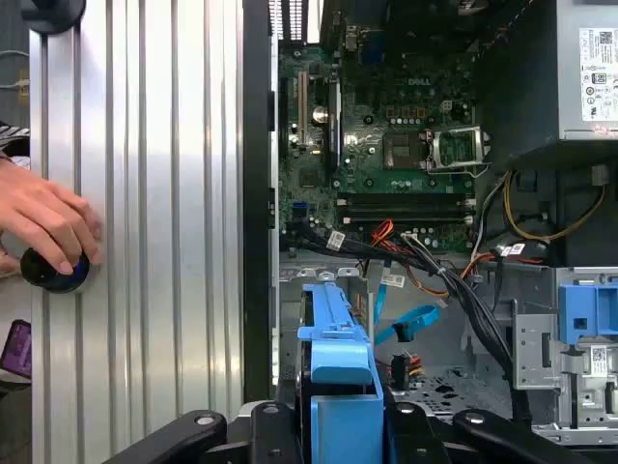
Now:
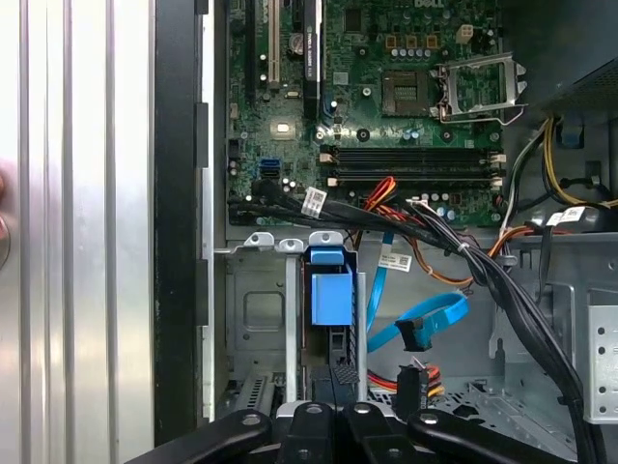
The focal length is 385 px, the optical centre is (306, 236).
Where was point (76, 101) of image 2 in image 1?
[149, 155]
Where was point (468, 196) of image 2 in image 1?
[448, 229]
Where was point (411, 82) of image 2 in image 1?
[406, 142]
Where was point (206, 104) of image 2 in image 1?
[274, 188]
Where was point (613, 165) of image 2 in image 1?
[559, 204]
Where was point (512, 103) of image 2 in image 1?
[480, 162]
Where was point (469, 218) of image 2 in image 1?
[449, 246]
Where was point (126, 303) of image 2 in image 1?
[188, 309]
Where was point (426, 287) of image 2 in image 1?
[416, 297]
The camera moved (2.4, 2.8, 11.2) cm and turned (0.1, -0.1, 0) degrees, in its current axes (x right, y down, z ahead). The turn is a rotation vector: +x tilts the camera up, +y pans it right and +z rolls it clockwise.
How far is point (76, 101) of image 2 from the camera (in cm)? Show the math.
Same point in image 1: (149, 155)
Lens distortion: small
Corrected for the turn = (149, 155) rotated by (-0.1, 0.1, 0) degrees = (150, 156)
Disparity in x = 150 - 76 = 74 px
Pixels from centre = 150 - 306 = -156 px
Depth = (focal length · move right - pixels from centre · move ahead) / disparity = (385 · 2.4 - (-156) · 11.2) / 74 = (924 - (-1747.2)) / 74 = 2671.2 / 74 = 36.1 cm
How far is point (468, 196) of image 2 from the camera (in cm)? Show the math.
Same point in image 1: (448, 229)
Lens distortion: small
Corrected for the turn = (448, 229) rotated by (-0.1, 0.1, 0) degrees = (449, 230)
Disparity in y = 230 - 196 = 34 px
Pixels from centre = 230 - 236 = -6 px
Depth = (focal length · move down - pixels from centre · move ahead) / disparity = (385 · 2.8 - (-6) · 11.2) / 34 = (1078 - (-67.2)) / 34 = 1145.2 / 34 = 33.7 cm
